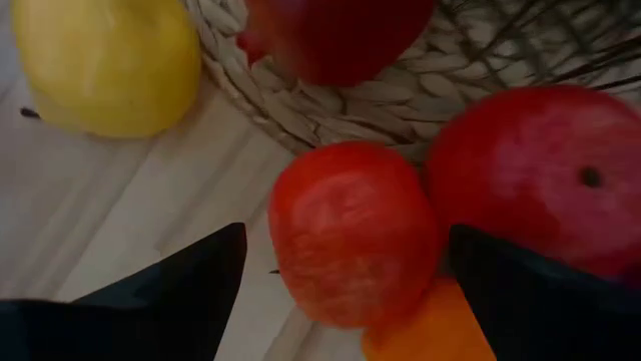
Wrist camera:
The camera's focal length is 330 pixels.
Q: At what distance from the camera does the red fruit near <350, 231> appear?
A: Approximately 11.0cm
Q: Q: in the gripper's frame, how should the end effector translate to align with the red fruit near <350, 231>?
A: 0.1cm left and 0.3cm up
